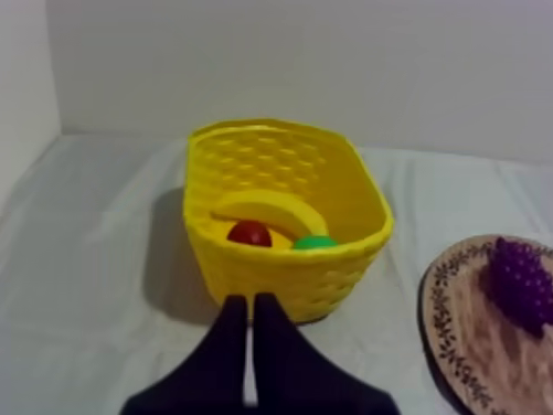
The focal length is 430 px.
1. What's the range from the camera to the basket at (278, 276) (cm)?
34.9
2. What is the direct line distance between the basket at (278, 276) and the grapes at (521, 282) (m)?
0.290
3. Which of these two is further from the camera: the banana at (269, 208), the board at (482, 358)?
banana
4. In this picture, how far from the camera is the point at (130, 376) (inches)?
13.5
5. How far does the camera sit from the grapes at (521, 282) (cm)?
42.4
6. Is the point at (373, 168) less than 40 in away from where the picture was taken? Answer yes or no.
Yes
